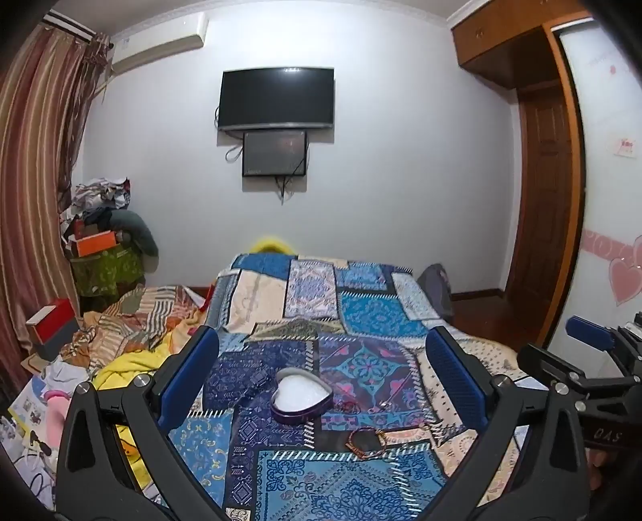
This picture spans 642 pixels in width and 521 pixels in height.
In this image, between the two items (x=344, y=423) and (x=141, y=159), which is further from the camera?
(x=141, y=159)

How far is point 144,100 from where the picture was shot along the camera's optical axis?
1.185 metres

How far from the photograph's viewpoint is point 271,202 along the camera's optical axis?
154.1 centimetres

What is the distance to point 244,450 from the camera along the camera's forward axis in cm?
25.9

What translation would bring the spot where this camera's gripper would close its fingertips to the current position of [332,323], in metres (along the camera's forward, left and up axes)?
(0.515, -0.029, -0.139)

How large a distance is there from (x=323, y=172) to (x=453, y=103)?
1206mm

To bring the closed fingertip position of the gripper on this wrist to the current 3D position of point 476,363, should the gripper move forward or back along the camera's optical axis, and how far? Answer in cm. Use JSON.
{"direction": "back", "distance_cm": 5.7}

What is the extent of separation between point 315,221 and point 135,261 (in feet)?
4.339

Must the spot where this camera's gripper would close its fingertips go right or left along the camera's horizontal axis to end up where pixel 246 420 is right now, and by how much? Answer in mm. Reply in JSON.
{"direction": "left", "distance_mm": 115}

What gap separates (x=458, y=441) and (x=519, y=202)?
2.227 meters

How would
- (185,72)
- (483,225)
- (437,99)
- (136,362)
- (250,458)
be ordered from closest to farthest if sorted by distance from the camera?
(250,458) → (136,362) → (185,72) → (437,99) → (483,225)

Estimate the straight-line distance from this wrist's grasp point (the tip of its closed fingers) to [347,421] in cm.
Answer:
28.9

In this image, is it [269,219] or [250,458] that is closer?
[250,458]

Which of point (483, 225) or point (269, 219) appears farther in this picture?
point (483, 225)

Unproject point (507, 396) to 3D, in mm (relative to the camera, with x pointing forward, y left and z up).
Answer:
(53, -59, -44)

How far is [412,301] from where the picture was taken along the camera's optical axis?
2.769 ft

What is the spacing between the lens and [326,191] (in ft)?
5.106

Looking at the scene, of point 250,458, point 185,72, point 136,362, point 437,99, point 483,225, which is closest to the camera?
point 250,458

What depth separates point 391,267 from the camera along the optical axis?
0.994 m

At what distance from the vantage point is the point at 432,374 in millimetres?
411

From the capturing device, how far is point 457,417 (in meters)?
0.285

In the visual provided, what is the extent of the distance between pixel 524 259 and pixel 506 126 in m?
1.206

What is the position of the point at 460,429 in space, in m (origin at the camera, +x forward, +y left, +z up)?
(0.266, -0.212, -0.261)

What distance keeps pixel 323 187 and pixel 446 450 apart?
150.8cm

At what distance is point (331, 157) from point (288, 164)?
0.290 metres

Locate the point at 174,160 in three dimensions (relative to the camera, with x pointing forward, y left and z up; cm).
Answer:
(136.7, 100.7, 67.1)

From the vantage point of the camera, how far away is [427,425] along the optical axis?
1.000 feet
